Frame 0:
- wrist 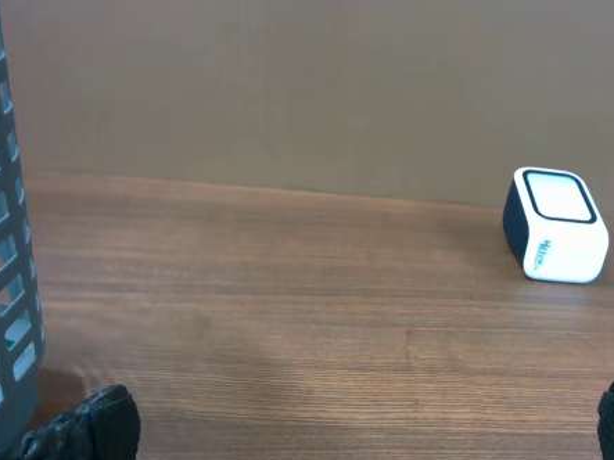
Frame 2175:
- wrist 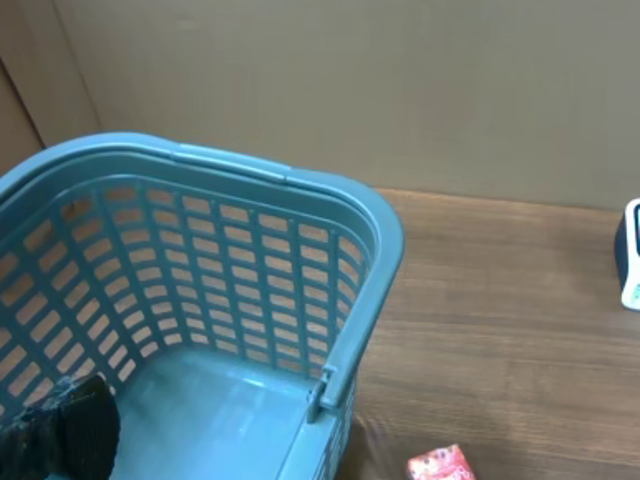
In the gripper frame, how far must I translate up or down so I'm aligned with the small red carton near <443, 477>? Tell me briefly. About 35.4 centimetres down.
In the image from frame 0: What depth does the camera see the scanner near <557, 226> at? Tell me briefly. I'd estimate 46.8 centimetres.
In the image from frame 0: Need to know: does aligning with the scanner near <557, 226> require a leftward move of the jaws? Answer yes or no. no
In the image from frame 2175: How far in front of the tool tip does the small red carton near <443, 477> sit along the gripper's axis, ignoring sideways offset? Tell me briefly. That'd be 25.9 centimetres.
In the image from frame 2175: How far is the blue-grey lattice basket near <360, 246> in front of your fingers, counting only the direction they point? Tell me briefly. I'd say 24.9 centimetres.
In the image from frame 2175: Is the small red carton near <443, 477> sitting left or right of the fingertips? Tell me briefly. Pretty sure it's right.
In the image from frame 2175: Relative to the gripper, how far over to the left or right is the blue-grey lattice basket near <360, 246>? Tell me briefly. Estimate: 2.4 centimetres left.
